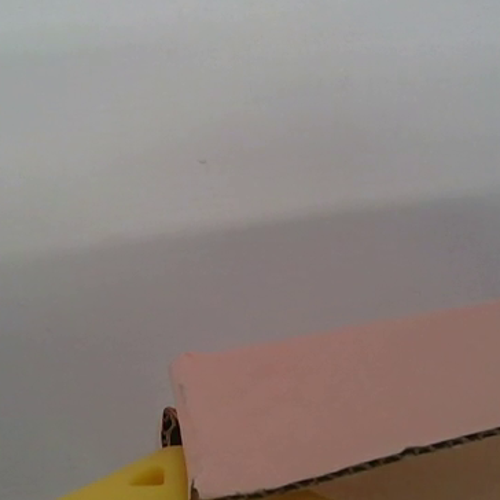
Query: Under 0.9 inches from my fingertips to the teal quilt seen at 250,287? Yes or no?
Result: Not in the image.
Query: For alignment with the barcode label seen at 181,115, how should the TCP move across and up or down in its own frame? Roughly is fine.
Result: Not in view.
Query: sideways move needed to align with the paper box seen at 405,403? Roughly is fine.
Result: 1 inch right.
